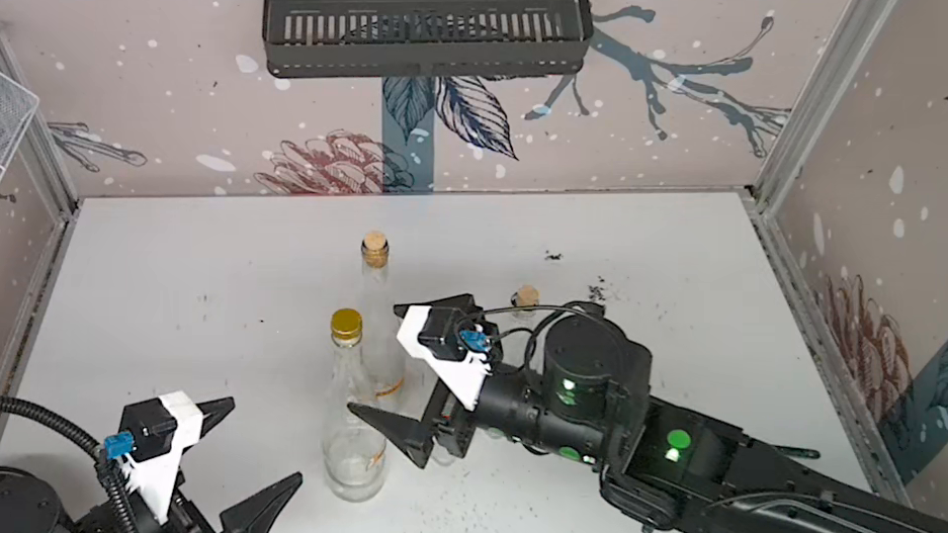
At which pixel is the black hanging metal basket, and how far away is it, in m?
(318, 22), 0.952 m
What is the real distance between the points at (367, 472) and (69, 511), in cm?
48.1
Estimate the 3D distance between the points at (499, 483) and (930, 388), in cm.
52.9
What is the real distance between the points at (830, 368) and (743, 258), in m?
0.202
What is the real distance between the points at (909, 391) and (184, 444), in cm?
90.8
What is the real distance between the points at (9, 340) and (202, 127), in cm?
43.9
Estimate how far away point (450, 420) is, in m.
0.567
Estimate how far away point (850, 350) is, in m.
1.057
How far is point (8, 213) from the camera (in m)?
1.130
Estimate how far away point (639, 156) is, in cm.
121.8
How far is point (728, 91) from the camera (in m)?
1.124
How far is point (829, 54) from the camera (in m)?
1.055
